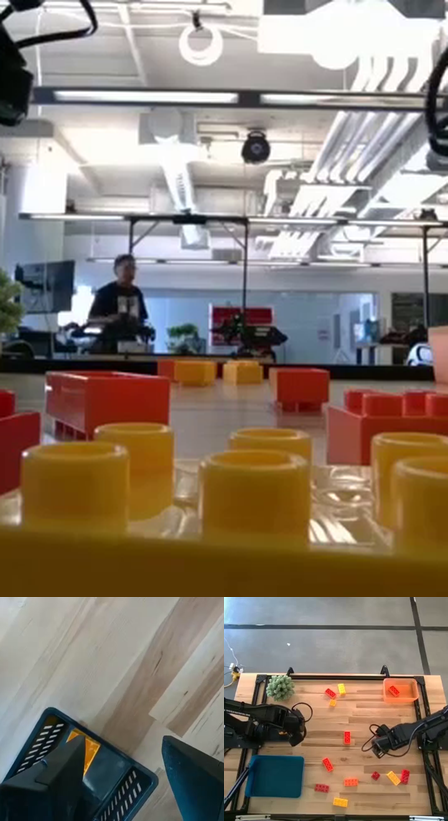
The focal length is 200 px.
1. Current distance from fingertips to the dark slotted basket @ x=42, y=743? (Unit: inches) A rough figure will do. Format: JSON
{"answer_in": 5}
